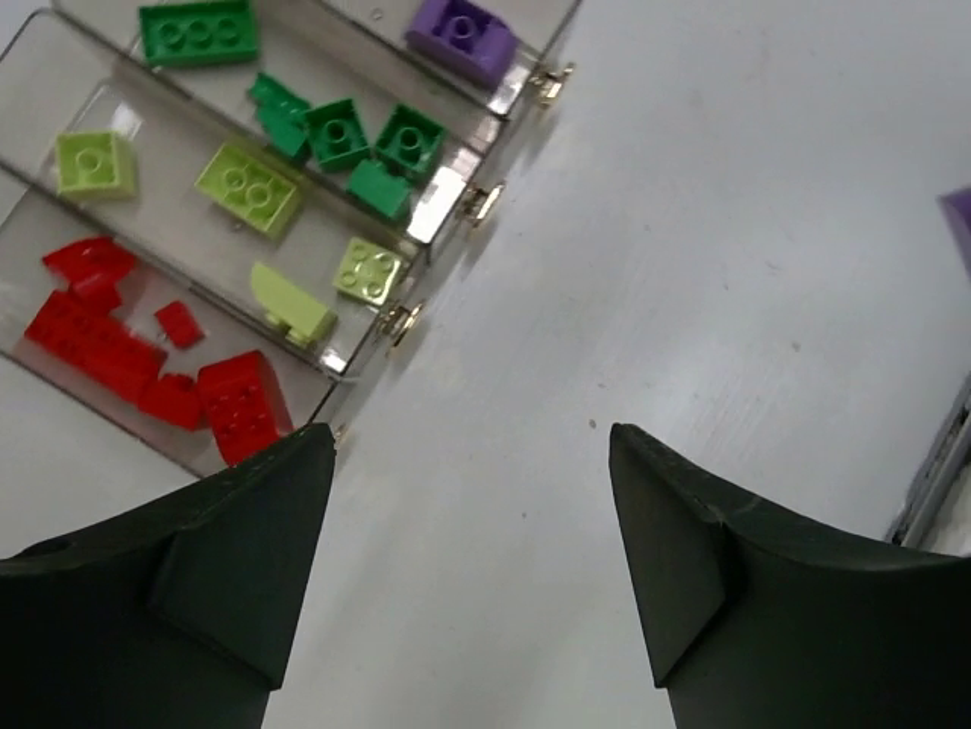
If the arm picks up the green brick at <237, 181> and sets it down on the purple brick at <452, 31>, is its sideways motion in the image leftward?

No

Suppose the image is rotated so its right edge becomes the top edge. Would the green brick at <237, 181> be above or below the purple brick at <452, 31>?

Below

